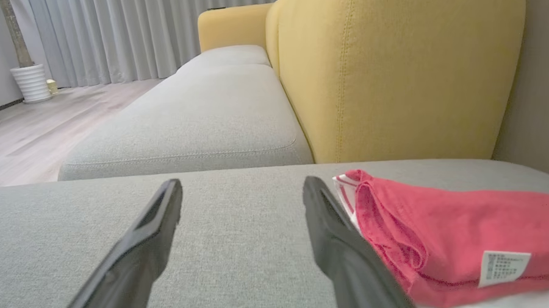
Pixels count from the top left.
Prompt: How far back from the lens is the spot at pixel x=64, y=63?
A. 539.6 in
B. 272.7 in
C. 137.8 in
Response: C

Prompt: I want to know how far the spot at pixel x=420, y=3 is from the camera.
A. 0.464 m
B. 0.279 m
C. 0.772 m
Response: A

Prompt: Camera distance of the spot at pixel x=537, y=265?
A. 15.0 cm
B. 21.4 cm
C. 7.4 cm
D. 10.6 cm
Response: B

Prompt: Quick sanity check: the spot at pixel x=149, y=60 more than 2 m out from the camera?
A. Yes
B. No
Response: A

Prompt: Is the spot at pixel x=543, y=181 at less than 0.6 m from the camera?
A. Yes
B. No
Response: A

